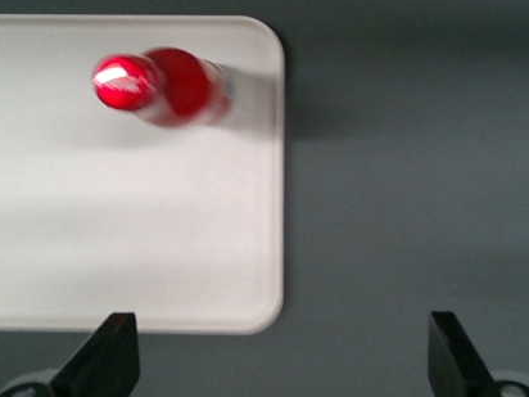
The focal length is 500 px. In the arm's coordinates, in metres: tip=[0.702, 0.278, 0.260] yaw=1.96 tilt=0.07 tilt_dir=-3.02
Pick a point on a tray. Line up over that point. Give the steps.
Tray: at (48, 229)
Spot straight below the gripper: (294, 193)
Error right in the image ≈ -0.213 m
Error up in the image ≈ -0.026 m
Image right, in the arm's axes = (cos(yaw), sin(yaw)) = (cos(1.96), sin(1.96)) = (-0.379, 0.925)
Image up, in the arm's axes = (-sin(yaw), cos(yaw)) = (-0.925, -0.379)
Move = error right × image right + error up × image up = -0.213 × (-0.379, 0.925) + (-0.026) × (-0.925, -0.379) = (0.105, -0.187) m
Goal = tip + move = (0.702, 0.278) + (0.105, -0.187) = (0.807, 0.091) m
Length of the move = √(0.105² + (-0.187)²) = 0.214 m
Lined up already (within 0.02 m)? 0.214 ≥ 0.02, so no
